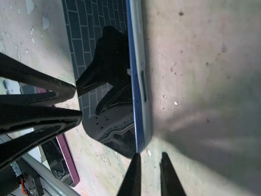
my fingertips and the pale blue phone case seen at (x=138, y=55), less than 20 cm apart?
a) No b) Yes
b) Yes

